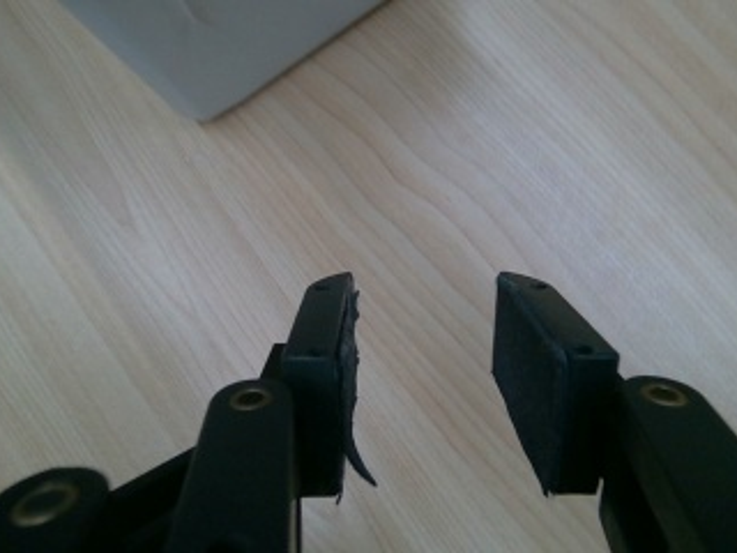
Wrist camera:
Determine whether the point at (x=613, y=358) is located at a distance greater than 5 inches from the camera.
No.
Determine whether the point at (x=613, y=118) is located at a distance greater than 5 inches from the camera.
Yes.
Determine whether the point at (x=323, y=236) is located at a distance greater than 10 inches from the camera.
No.
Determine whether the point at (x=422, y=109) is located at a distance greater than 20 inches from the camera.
No.
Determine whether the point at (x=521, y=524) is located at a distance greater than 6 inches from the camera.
Yes.
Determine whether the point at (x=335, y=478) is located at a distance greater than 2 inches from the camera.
Yes.
